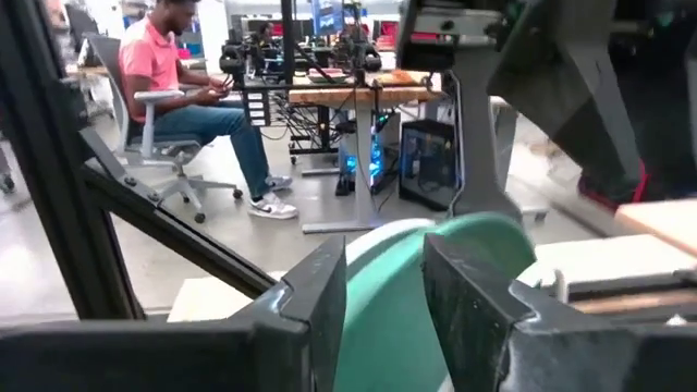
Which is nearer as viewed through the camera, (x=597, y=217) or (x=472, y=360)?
(x=472, y=360)

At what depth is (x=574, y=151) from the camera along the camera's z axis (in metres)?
0.146

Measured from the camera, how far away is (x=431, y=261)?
0.312 ft

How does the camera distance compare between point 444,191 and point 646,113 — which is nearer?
point 646,113

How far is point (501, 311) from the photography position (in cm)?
6.2

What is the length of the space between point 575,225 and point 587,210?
288 mm

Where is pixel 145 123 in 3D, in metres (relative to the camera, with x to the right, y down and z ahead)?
(-1.087, -0.393, 1.887)

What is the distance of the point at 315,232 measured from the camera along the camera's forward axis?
2179 millimetres

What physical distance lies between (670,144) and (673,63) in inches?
1.32

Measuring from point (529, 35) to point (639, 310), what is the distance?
405 mm

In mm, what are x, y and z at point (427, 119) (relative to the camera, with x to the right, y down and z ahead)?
(529, -521, 2376)

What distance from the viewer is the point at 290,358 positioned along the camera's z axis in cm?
5.0

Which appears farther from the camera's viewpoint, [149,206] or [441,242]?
[149,206]

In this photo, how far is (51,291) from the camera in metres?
1.714

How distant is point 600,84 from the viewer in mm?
134

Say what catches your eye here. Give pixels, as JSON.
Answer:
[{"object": "seated person", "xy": [176, 103]}]

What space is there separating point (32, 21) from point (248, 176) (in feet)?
7.027

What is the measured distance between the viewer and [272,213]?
7.791ft
